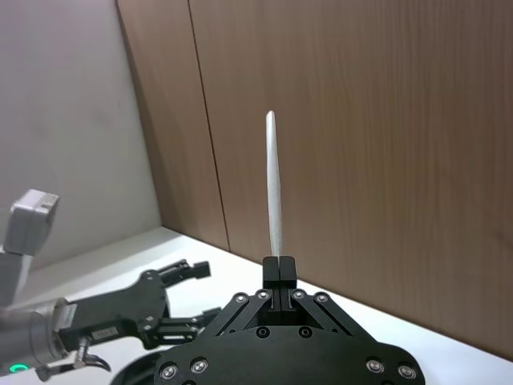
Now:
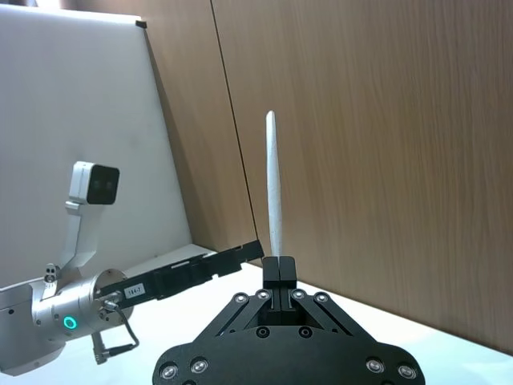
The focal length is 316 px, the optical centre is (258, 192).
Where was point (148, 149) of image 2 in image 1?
[118, 130]
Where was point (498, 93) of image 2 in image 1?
[454, 87]
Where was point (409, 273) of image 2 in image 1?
[367, 261]
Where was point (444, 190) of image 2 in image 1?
[402, 181]
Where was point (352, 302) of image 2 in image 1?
[314, 289]
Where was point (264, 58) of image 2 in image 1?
[236, 40]
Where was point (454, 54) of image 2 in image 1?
[417, 47]
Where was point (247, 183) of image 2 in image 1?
[217, 168]
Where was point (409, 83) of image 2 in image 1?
[374, 73]
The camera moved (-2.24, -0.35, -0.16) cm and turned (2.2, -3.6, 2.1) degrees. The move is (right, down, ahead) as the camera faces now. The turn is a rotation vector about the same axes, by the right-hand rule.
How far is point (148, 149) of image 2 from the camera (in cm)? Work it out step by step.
Same point in image 1: (118, 130)
Lens distortion: small
With the camera's turn undone = (118, 130) rotated by (-2.2, 3.6, -2.1) degrees = (140, 149)
Parallax in x = 140 - 148 = -8 px, too small to triangulate
Depth ≈ 89.0 cm
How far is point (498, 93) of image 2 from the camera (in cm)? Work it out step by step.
Same point in image 1: (454, 87)
Lens distortion: small
With the camera's turn undone = (454, 87) rotated by (-2.2, 3.6, -2.1) degrees = (476, 89)
Parallax in x = 476 - 498 = -22 px
Pixels from centre = 476 - 258 = 218 px
Depth = (focal length × move right - pixels from centre × move ahead) / parallax = (316 × (-2.24) - 218 × (-0.16)) / (-22) = (-707.84 - (-34.88)) / (-22) = -672.96 / (-22) = 30.6 cm
